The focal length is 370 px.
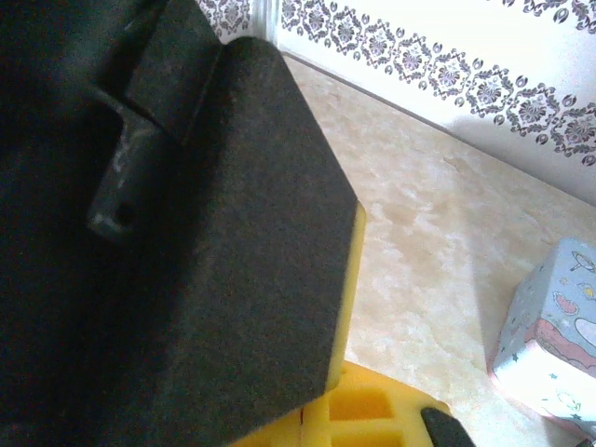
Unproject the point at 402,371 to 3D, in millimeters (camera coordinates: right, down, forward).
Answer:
(87, 119, 303)

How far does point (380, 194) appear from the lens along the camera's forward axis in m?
0.44

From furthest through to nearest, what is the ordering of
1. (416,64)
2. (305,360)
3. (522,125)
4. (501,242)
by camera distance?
(416,64), (522,125), (501,242), (305,360)

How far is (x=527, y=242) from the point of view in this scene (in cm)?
41.3

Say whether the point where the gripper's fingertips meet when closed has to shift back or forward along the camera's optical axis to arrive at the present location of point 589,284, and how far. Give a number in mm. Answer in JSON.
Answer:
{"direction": "forward", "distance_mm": 193}

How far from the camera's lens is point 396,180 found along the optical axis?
18.17 inches

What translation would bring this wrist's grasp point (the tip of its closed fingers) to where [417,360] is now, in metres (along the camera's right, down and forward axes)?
(0.101, 0.078, 0.217)

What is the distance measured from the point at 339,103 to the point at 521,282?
0.36 m

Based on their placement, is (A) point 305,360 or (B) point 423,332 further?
(B) point 423,332

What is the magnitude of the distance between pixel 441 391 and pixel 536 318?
94mm

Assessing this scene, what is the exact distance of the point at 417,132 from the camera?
1.762 feet

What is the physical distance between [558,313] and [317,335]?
28.1 cm

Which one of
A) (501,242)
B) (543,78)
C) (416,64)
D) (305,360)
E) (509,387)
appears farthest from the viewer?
(416,64)

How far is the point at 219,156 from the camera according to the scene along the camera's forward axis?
45 mm

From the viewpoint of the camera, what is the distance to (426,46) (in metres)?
0.51

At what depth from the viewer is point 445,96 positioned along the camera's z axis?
53.3 cm

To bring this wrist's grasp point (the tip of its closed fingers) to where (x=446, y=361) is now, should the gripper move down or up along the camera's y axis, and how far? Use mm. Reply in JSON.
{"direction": "down", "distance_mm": 80}

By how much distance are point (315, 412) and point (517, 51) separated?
531mm

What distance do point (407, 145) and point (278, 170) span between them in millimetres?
499

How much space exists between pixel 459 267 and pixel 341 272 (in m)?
0.35

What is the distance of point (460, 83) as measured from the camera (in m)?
0.51

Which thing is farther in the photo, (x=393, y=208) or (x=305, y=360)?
(x=393, y=208)

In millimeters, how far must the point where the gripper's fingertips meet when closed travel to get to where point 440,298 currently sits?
295

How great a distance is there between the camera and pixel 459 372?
12.08 inches

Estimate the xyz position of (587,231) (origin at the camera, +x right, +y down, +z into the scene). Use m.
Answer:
(0.347, 0.005, 0.435)

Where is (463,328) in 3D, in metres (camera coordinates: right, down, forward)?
(0.152, 0.093, 0.334)

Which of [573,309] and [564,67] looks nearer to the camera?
[573,309]
